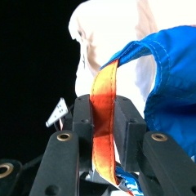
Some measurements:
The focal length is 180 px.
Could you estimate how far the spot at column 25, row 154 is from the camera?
1.187 metres
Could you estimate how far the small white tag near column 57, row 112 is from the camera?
0.508 metres
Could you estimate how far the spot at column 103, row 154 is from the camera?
0.114 metres
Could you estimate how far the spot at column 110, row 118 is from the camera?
0.110 metres
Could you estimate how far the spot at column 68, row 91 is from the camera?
1.327 metres
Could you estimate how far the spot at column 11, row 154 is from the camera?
1.142 metres
